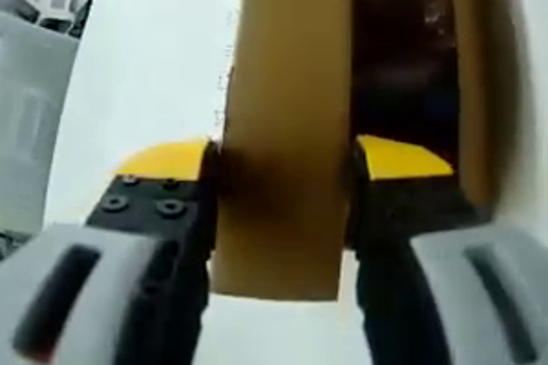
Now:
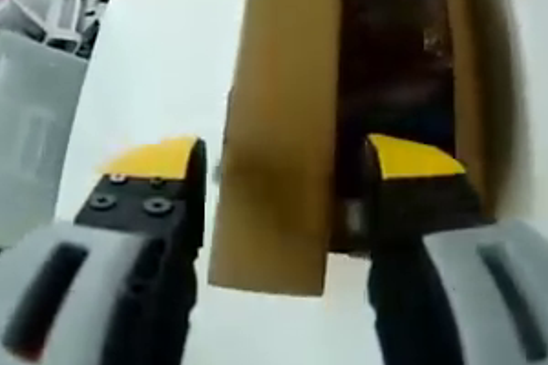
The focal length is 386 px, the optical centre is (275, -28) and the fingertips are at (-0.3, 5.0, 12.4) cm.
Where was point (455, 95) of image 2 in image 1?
[459, 76]
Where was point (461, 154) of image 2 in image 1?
[462, 140]
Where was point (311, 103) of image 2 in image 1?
[321, 86]
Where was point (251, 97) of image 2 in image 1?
[254, 83]
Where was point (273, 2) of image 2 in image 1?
out of view
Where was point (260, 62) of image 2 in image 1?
[263, 43]
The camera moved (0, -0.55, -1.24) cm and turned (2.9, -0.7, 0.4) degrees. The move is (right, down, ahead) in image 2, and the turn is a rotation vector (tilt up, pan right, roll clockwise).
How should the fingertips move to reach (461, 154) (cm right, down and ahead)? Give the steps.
In image 1: (462, 140)
Lens distortion: too large to triangulate
Depth by eye ~ 18.5 cm
Right of the camera ~ 10.7 cm
Down from the camera ~ 10.4 cm
From the fingertips = (right, down, depth) - fingertips = (10.7, 10.4, 18.5) - (-0.3, 5.0, 12.4) = (11.0, 5.4, 6.1) cm
Would closing now pinch that exact spot? no
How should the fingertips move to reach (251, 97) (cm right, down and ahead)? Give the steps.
In image 1: (254, 83)
Lens distortion: small
Corrected for the turn = (254, 83) rotated by (-2.9, 0.7, -0.4) degrees = (259, 105)
Shift in x = 259 - 251 = 8 px, too small to triangulate
Depth by eye ~ 14.7 cm
Right of the camera ~ -0.9 cm
Down from the camera ~ 5.0 cm
From the fingertips = (right, down, depth) - fingertips = (-0.9, 5.0, 14.7) - (-0.3, 5.0, 12.4) = (-0.6, 0.0, 2.3) cm
Would closing now pinch that exact spot? no
